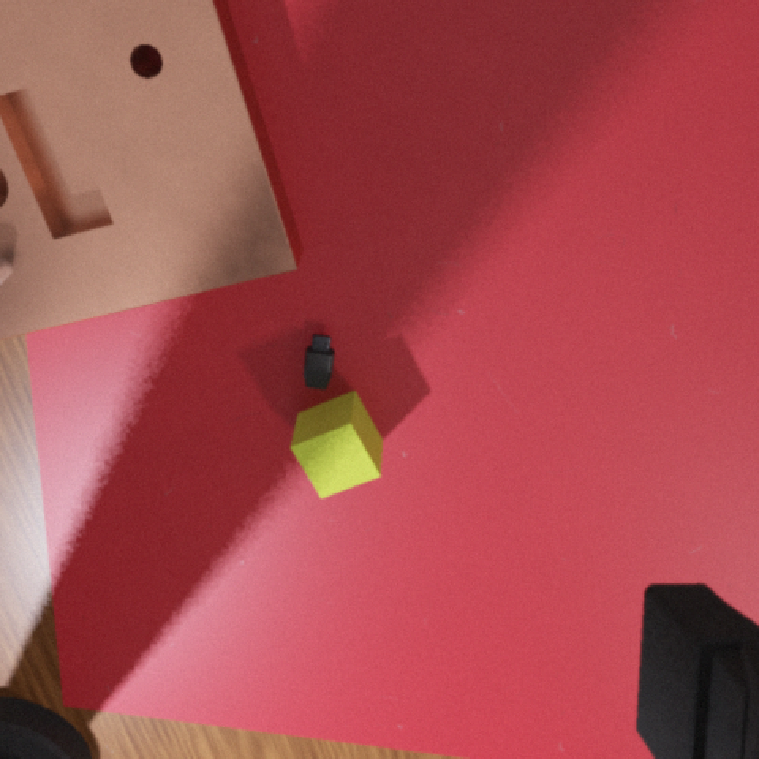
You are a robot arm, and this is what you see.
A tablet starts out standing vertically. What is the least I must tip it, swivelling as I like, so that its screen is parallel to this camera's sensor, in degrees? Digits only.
62
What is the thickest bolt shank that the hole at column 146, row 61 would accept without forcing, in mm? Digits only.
12
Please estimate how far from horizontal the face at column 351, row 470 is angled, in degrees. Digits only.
0
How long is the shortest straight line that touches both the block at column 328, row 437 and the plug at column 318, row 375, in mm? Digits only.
8
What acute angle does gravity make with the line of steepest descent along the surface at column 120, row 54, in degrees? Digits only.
89
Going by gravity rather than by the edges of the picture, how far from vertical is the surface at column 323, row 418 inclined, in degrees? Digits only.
0
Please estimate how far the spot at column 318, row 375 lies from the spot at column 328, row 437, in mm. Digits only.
28
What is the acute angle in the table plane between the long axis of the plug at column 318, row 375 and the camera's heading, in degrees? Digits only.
3
